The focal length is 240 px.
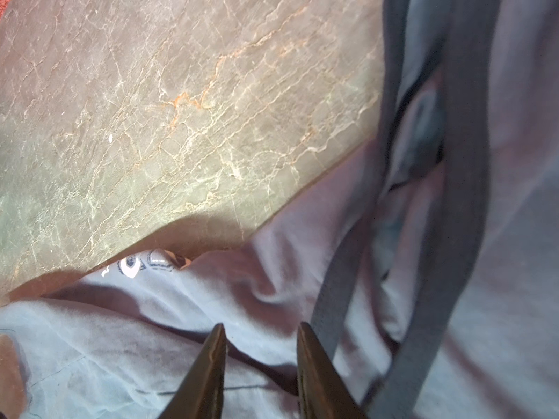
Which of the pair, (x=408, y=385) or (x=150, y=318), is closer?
(x=408, y=385)

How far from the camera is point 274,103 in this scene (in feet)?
0.529

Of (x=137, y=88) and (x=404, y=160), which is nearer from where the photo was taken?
(x=404, y=160)

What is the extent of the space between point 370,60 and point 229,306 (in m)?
0.161

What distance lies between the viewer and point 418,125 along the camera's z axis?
0.126 m

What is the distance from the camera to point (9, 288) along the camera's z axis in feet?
1.052

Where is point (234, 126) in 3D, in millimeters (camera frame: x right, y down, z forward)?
(-34, -59, 173)

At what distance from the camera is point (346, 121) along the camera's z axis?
14.5 cm

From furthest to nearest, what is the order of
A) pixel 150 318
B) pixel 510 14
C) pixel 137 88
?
pixel 137 88, pixel 150 318, pixel 510 14

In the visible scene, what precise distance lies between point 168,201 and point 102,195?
0.097 metres

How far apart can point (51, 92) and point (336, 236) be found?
1.223ft

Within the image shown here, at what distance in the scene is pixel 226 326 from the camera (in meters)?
0.151

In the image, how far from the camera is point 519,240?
0.374ft

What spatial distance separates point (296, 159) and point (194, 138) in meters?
0.090

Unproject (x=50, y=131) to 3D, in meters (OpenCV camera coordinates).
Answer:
(-0.288, -0.093, 0.268)

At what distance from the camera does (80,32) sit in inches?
9.47

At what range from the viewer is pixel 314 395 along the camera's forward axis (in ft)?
0.222

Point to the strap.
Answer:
[464,182]
